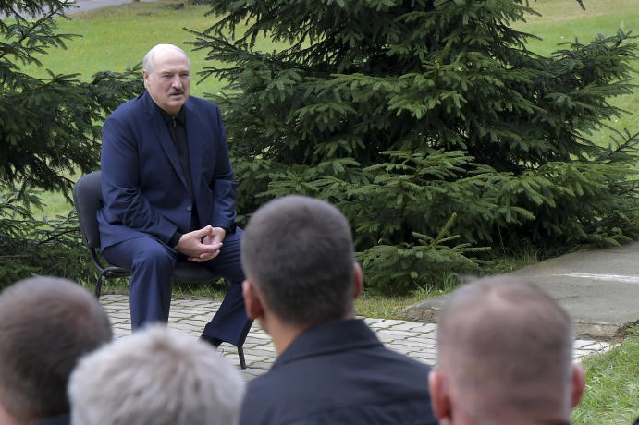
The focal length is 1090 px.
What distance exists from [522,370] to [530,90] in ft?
24.5

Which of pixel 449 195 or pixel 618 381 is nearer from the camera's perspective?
pixel 618 381

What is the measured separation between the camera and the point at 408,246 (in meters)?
8.52

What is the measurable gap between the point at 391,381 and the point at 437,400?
0.62m

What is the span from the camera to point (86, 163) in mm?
9323

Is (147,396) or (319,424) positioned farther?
(319,424)

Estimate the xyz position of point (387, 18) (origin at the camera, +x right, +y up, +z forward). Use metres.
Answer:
(0.56, 1.60, 9.04)

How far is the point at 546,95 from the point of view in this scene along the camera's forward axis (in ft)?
29.8

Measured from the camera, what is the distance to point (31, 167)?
9279mm

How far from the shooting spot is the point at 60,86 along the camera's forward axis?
8.80 m

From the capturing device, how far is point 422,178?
8.55 metres

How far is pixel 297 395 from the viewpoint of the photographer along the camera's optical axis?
106 inches

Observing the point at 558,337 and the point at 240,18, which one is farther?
the point at 240,18

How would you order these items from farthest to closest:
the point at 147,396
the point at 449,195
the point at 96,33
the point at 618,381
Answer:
the point at 96,33 > the point at 449,195 > the point at 618,381 > the point at 147,396

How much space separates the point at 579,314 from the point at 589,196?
220cm

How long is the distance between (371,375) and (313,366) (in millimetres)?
151

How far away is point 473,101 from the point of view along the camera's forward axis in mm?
8807

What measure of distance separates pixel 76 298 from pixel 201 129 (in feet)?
13.0

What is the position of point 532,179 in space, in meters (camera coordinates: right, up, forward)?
(1.67, 0.26, 8.54)

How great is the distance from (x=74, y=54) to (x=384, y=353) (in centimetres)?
2952

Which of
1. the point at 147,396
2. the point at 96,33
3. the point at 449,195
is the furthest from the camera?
the point at 96,33

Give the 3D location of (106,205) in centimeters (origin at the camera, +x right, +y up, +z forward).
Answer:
(-119, 4, 618)

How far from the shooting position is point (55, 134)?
8921 millimetres
